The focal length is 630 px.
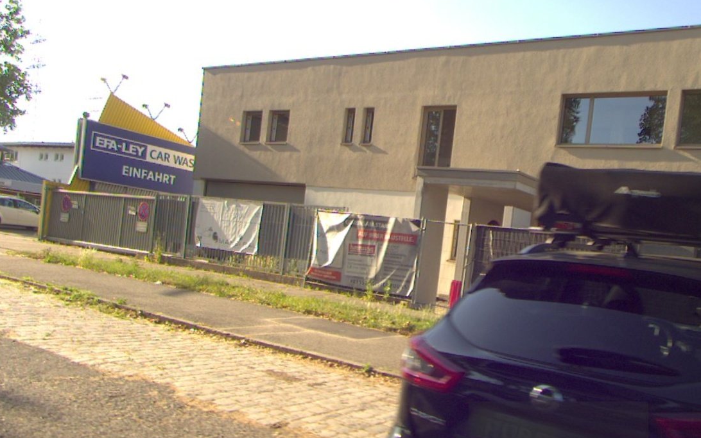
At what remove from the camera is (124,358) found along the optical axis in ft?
23.8

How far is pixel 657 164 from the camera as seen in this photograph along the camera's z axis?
1590cm

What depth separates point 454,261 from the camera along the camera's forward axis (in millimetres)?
19595

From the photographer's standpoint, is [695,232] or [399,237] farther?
[399,237]

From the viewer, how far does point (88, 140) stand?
2776cm

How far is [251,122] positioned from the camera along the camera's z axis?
27022 mm

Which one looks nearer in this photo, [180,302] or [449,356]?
[449,356]

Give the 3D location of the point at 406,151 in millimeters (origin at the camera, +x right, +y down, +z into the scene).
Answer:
(1883, -2165, 21295)

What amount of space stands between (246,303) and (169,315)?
2.45 meters

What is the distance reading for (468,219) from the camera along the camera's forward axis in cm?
1623

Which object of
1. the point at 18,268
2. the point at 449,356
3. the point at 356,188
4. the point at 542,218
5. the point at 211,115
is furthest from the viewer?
the point at 211,115

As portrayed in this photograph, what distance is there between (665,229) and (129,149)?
28.5 meters

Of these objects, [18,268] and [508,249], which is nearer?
[508,249]

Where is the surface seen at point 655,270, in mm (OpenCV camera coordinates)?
(1466, 231, 2865)

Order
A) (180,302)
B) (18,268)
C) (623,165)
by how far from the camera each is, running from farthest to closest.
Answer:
(623,165) → (18,268) → (180,302)

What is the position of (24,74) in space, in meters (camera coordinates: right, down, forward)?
(-19.02, -8.07, 42.37)

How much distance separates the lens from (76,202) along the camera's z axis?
25433 millimetres

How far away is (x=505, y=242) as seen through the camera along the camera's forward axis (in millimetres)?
13085

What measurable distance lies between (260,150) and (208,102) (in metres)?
3.97

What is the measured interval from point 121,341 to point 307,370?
8.51ft

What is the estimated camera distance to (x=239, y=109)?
27.0 metres

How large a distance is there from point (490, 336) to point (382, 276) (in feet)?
41.3

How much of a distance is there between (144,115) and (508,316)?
1142 inches
